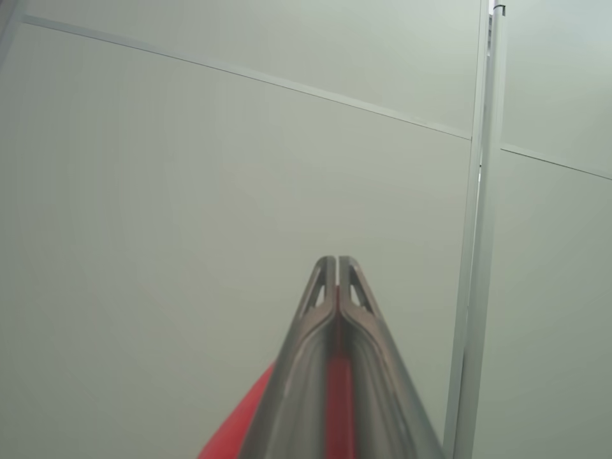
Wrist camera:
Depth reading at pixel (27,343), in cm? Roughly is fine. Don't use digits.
fifty-two centimetres
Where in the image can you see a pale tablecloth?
no pale tablecloth in this image
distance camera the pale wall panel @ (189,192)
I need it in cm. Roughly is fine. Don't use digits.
sixty centimetres
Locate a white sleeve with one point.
white sleeve not visible
